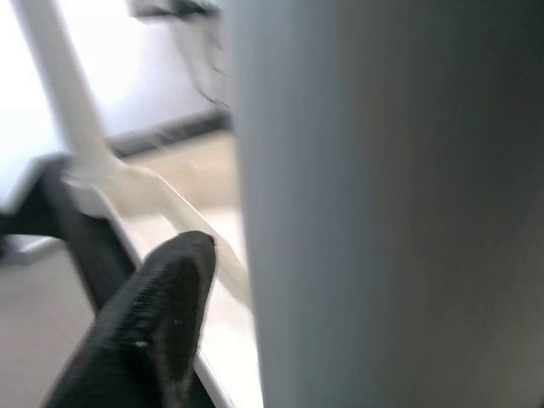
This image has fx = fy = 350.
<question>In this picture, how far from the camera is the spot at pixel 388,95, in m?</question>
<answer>Close to 0.068 m.</answer>
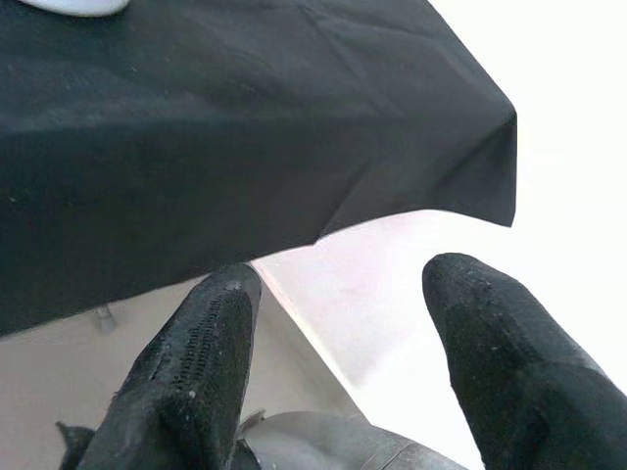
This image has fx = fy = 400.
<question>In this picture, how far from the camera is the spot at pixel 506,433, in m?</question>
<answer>Close to 0.064 m.</answer>
